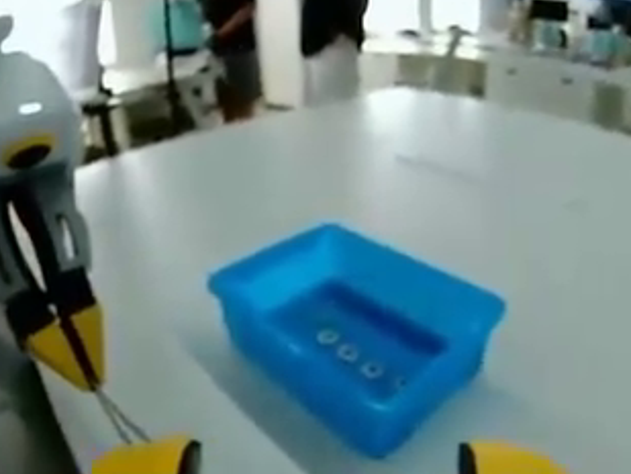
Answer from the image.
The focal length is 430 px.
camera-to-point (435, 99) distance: 1.136 metres
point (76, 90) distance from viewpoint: 0.876 metres
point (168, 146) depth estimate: 0.833 metres
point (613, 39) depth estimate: 3.660 metres
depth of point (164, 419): 0.248 metres
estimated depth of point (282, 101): 4.207 metres
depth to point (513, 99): 2.445 metres
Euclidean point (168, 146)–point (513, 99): 2.341 metres
